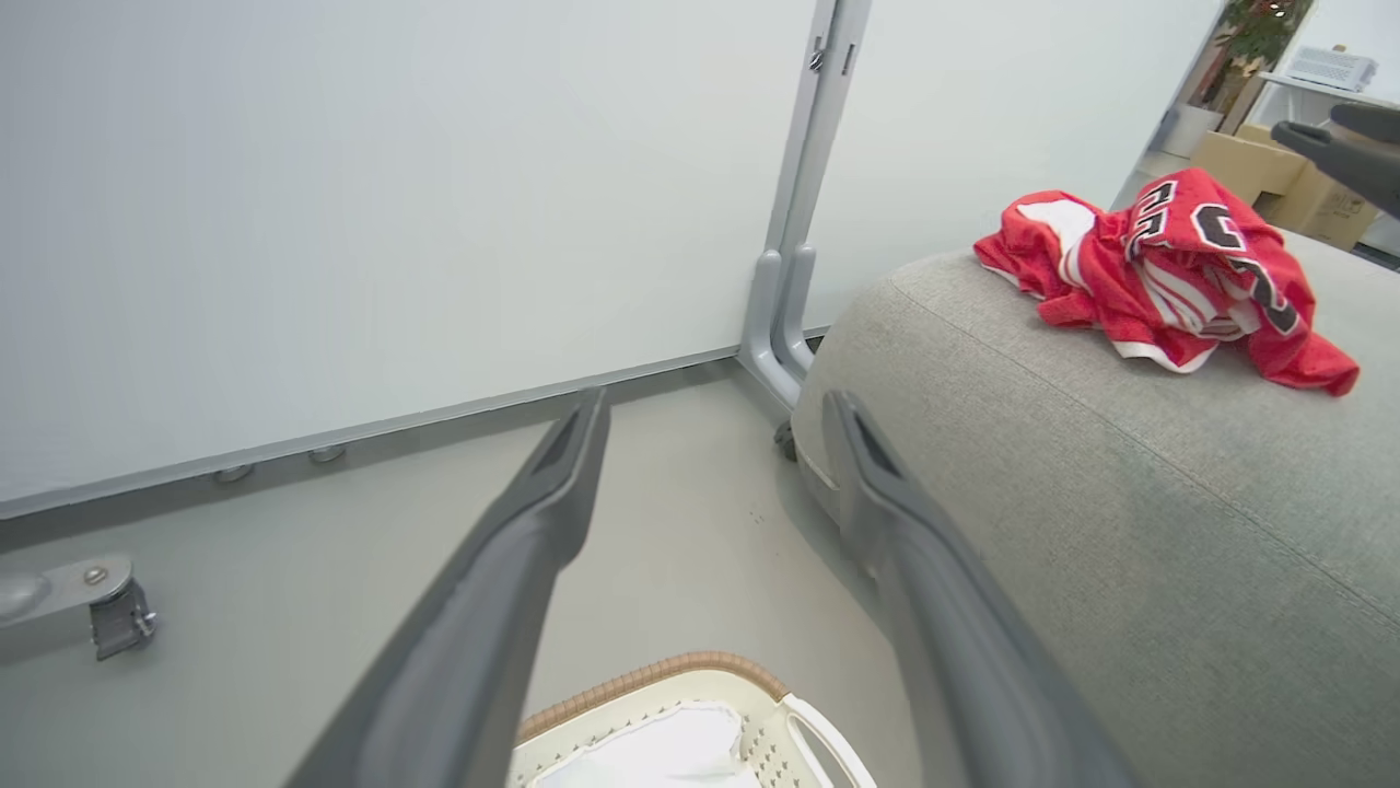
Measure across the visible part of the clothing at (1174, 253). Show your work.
Real size ≈ 14.1 cm
Opposite edges: (1158, 363), (1188, 169)
Apparent size = √((1188 − 1158)² + (363 − 169)²) = 196 px
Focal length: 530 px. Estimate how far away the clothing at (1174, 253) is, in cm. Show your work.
Depth = focal length × real size ÷ apparent size = 530 × 14.1 ÷ 196 = 38.1 cm
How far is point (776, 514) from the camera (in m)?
0.668
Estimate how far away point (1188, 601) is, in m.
0.315
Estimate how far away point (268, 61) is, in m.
0.376
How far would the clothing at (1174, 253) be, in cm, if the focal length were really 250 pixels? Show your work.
Depth = focal length × real size ÷ apparent size = 250 × 14.1 ÷ 196 = 18.0 cm
